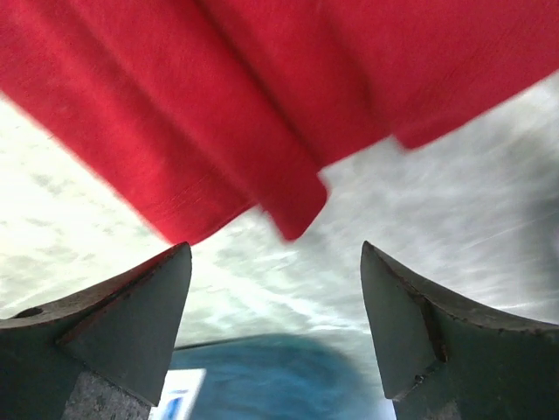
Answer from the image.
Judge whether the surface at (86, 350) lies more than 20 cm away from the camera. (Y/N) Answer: N.
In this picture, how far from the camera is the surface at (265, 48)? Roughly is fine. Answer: The camera is 12 cm from the surface at (265, 48).
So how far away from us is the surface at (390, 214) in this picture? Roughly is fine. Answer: I'd say 17 cm.
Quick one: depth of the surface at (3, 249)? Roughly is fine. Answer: I'd estimate 23 cm.
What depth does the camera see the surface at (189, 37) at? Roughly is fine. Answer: Its depth is about 11 cm.
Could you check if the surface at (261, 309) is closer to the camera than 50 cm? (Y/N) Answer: Y.
